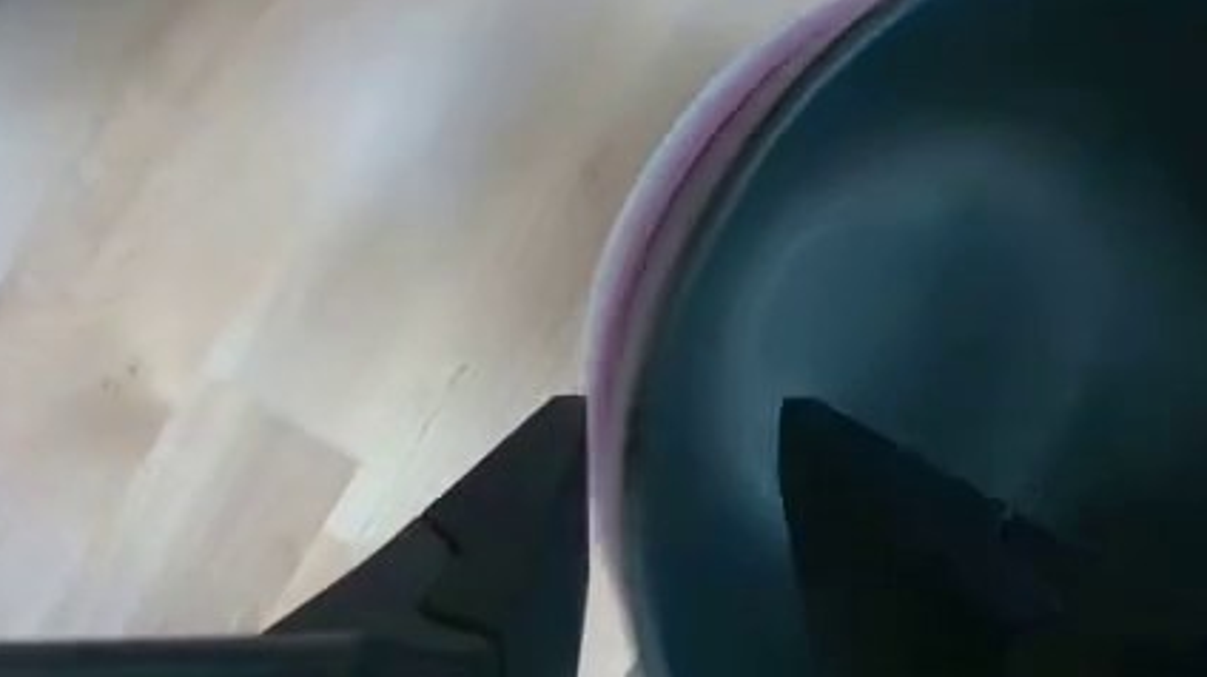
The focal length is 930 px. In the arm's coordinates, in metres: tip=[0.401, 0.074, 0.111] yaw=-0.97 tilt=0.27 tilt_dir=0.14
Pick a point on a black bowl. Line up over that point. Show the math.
Black bowl: pixel (1100, 234)
Where the gripper would land: (605, 298)
Error right in the picture ≈ 0.085 m
Error up in the picture ≈ 0.019 m
Picture right, in the arm's axes = (cos(yaw), sin(yaw)) = (cos(-0.97), sin(-0.97)) = (0.565, -0.825)
Picture up, in the arm's axes = (-sin(yaw), cos(yaw)) = (0.825, 0.565)
Move = error right * picture right + error up * picture up = 0.085 * (0.565, -0.825) + 0.019 * (0.825, 0.565) = (0.064, -0.059) m
New position = tip + move = (0.401, 0.074) + (0.064, -0.059) = (0.465, 0.015) m
Distance to move = sqrt(0.064^2 + (-0.059)^2) = 0.087 m
Already lined up (within 0.02 m)? 0.087 >= 0.02, so no
